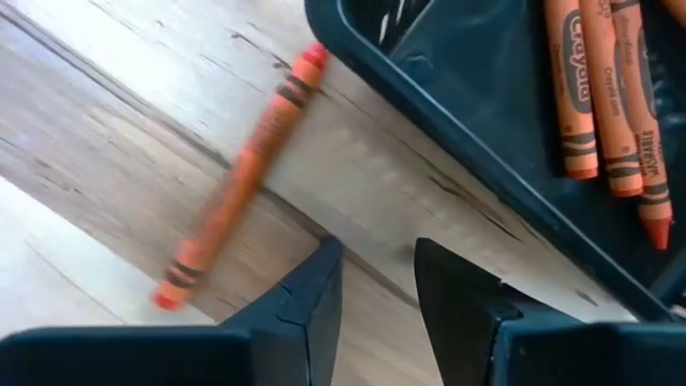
Question: Operator question: how far should I jog the arm left/right and up/down to center on the orange crayon at (654, 202)? Reply in plain English.
Answer: Jog 3.2 inches to the right and 0.6 inches up.

Question: In this picture, the orange-red crayon at (200, 248) is left of the gripper or right? Reply in plain English.
Answer: Should be left.

Question: Distance of the orange crayon at (654, 202) from the lens? Reply in plain English.
Answer: That's 4.1 inches.

Question: From the camera, how far is the orange-red crayon at (200, 248)? Reply in plain English.
Answer: 4.0 inches, roughly.

